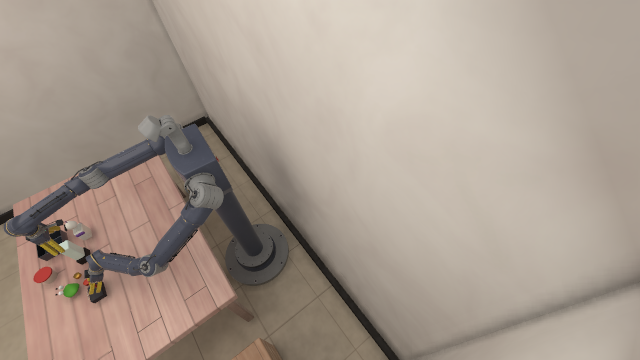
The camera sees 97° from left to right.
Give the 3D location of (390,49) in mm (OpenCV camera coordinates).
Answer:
(135, -250, 545)

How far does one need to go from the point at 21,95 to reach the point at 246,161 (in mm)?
1851

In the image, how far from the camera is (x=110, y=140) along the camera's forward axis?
2.963 metres

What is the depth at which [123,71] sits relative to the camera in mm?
2642

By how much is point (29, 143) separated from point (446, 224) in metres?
3.489

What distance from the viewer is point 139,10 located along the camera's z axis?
2429mm

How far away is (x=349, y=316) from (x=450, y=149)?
6.275 ft

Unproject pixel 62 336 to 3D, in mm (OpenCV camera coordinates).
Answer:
(-1362, 828, 1502)

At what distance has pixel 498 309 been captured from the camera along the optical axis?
706mm

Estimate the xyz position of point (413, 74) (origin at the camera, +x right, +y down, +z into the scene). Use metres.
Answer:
(0.175, -0.197, 0.531)

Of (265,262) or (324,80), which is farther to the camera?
(265,262)

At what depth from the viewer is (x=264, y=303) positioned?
2221 millimetres

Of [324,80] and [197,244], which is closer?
[324,80]

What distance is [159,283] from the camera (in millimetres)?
1636

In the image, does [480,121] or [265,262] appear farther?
[265,262]

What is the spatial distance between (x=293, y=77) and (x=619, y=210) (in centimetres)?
85.3

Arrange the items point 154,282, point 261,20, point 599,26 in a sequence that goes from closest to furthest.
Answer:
point 599,26 < point 261,20 < point 154,282

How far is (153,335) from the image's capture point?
1478 millimetres

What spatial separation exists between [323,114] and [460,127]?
0.494m

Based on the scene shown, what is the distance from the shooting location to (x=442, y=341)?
44.38 inches

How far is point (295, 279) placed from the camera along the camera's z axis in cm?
231.5

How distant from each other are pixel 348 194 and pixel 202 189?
634mm

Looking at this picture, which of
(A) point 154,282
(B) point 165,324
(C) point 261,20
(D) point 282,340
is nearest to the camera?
(C) point 261,20
